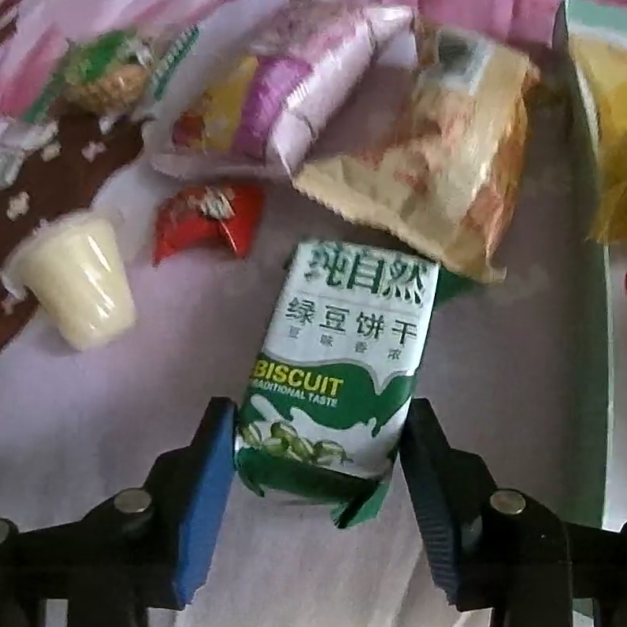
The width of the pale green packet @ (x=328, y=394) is 36 millimeters.
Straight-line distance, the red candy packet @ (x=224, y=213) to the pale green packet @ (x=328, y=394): 80 millimeters.
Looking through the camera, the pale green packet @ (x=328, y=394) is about 103 millimeters away.
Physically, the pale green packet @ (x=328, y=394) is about 61 millimeters in length.
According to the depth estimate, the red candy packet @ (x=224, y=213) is 158 millimeters from the camera.
